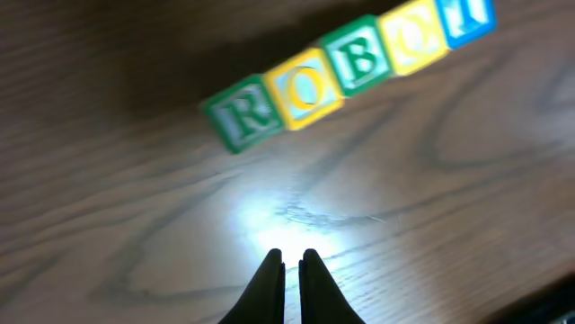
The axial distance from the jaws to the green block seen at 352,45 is 0.076 m.
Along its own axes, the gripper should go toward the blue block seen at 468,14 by 0.090 m to the right and 0.075 m up.
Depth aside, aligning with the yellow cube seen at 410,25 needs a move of 0.059 m to the right and 0.070 m up.
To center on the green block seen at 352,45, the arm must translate right.
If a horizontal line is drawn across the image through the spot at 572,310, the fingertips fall above it.
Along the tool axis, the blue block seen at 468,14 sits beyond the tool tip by 0.092 m.
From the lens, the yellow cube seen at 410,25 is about 0.140 m away.
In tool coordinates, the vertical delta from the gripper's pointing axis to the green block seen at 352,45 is 0.061 m up.
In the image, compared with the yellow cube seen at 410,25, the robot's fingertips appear lower.
